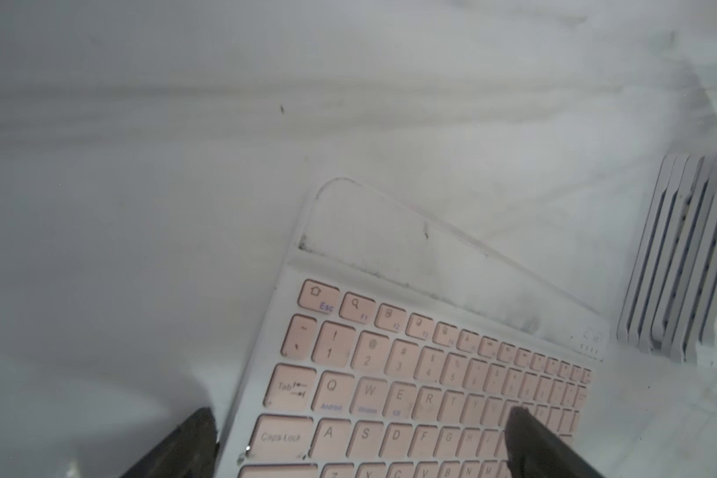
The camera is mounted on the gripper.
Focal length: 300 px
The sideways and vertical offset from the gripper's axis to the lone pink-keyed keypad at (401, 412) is 1.7 centimetres right and 2.8 centimetres down.
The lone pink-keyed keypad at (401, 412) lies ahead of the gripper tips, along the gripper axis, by 2.5 centimetres.
